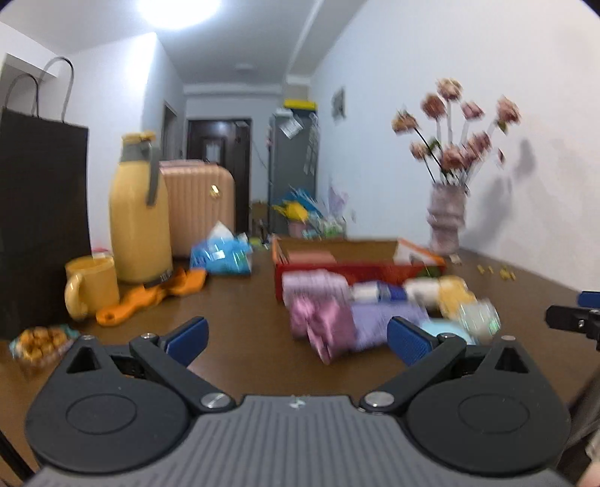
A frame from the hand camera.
Less than 90 cm from the camera: is that where the red open box at (359,271) is? True or false?
Answer: true
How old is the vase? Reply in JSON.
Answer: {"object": "vase", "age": null, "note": "can't tell from the photo"}
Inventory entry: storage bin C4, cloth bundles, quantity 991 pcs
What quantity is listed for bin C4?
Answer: 991 pcs
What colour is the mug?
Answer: The mug is yellow.
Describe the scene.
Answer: A brown tabletop holds a mix of household items, including a yellow jug and mug, a shallow red box, bundled cloths and a vase of dried-looking flowers. A black gripper with blue parts is in the foreground. Behind the table are white walls, a dark door and a grey cabinet.
